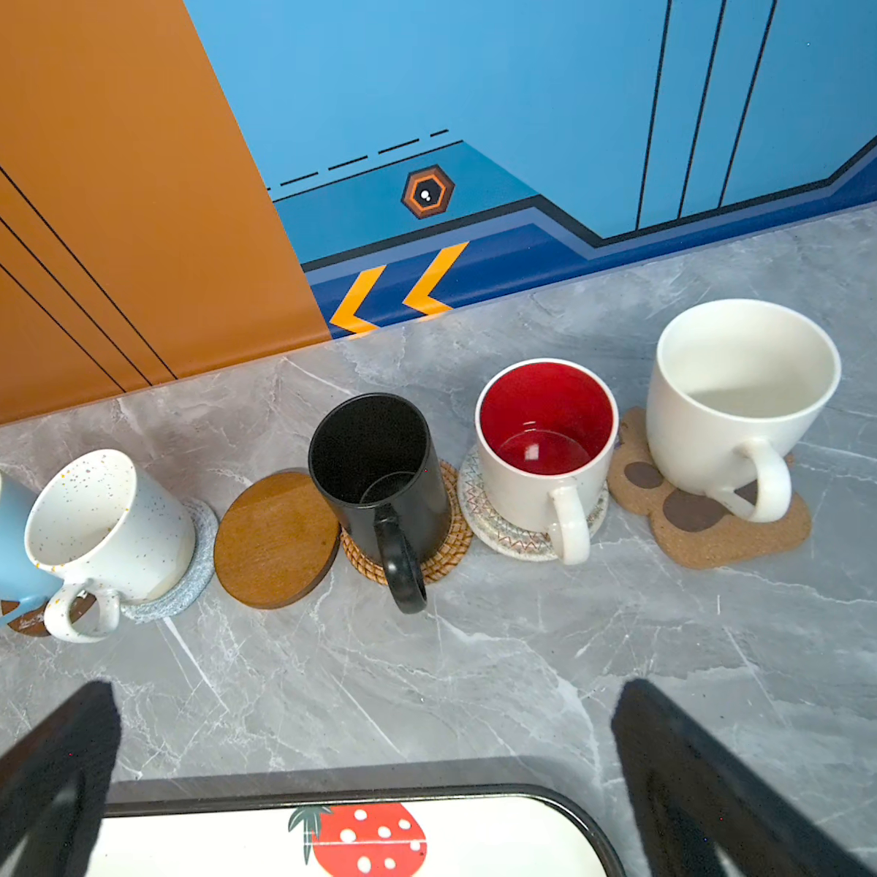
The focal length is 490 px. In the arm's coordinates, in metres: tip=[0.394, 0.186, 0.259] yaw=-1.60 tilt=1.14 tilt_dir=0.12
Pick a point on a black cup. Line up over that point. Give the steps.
Black cup: pixel (376, 470)
Going straight down, the gripper lands at: (492, 783)
Offset right in the image ≈ -0.060 m
Offset up in the image ≈ 0.190 m
Image right, in the arm's axes = (cos(yaw), sin(yaw)) = (cos(-1.60), sin(-1.60)) = (-0.029, -1.000)
Image up, in the arm's axes = (-sin(yaw), cos(yaw)) = (1.000, -0.029)
Move = offset right · image right + offset up · image up = -0.060 · (-0.029, -1.000) + 0.190 · (1.000, -0.029) = (0.192, 0.054) m
New position = tip + move = (0.394, 0.186) + (0.192, 0.054) = (0.586, 0.240) m
Distance to move = √(0.192² + 0.054²) = 0.199 m
Already lined up (within 0.02 m)? 0.199 ≥ 0.02, so no
